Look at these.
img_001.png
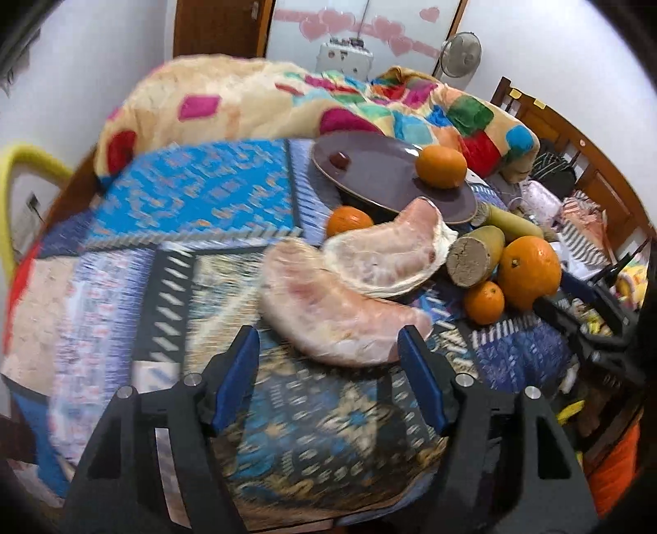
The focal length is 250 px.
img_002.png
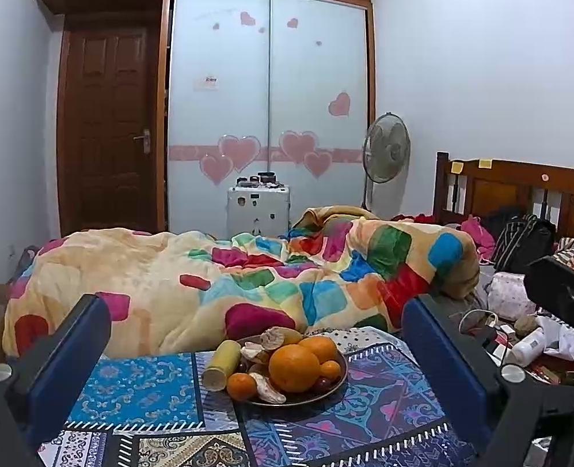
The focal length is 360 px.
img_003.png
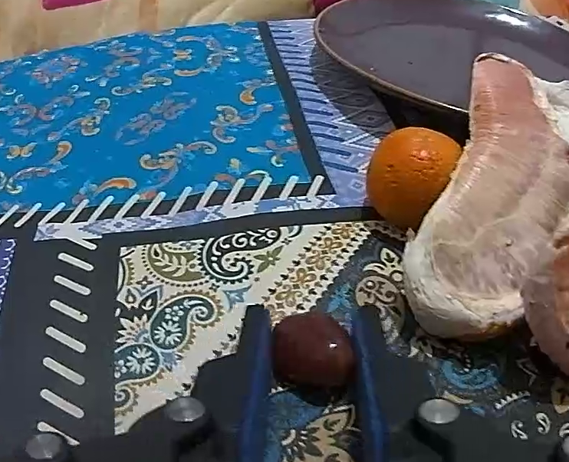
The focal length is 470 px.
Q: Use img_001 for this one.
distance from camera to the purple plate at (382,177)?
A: 267mm
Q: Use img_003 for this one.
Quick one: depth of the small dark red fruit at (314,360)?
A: 114mm
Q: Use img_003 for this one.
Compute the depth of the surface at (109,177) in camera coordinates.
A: 180mm
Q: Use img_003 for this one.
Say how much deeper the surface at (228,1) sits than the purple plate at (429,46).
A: 184mm
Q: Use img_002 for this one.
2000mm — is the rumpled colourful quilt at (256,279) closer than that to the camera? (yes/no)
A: Yes
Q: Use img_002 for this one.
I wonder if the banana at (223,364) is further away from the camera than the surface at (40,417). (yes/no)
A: Yes
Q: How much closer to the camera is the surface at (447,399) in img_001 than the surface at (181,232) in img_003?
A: 96mm
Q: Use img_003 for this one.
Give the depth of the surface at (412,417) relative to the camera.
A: 79mm
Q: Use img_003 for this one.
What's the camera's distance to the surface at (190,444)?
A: 74mm
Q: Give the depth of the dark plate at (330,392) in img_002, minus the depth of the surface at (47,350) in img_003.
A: 297mm
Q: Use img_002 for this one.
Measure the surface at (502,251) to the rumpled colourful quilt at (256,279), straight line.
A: 941mm
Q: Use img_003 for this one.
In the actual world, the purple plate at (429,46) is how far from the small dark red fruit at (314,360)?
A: 225mm
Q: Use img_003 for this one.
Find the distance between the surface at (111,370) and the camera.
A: 121mm
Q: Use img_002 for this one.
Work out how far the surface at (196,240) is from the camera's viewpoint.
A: 1235mm
